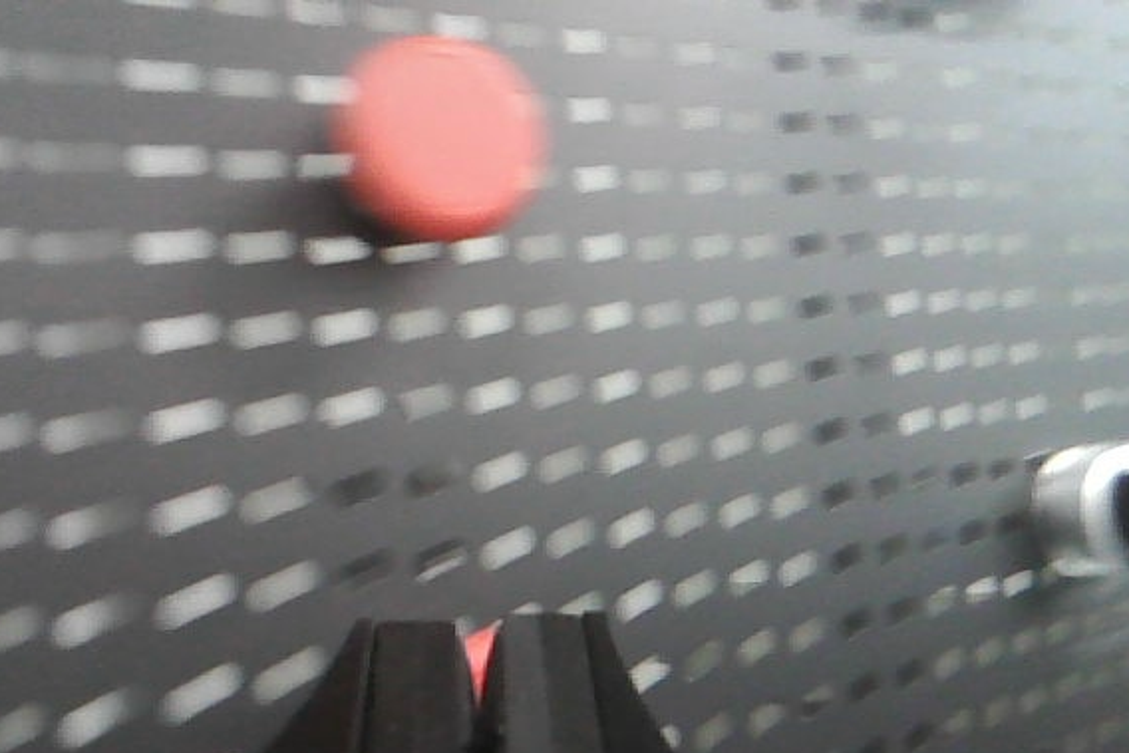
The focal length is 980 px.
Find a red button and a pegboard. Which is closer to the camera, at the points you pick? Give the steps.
Red button: at (440, 128), depth ≈ 18.4 cm
Pegboard: at (730, 402), depth ≈ 23.6 cm
Compare the depths: 18.4 < 23.6
Answer: red button
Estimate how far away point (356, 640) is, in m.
0.104
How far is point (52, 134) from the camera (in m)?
0.174
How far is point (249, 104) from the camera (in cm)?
19.1
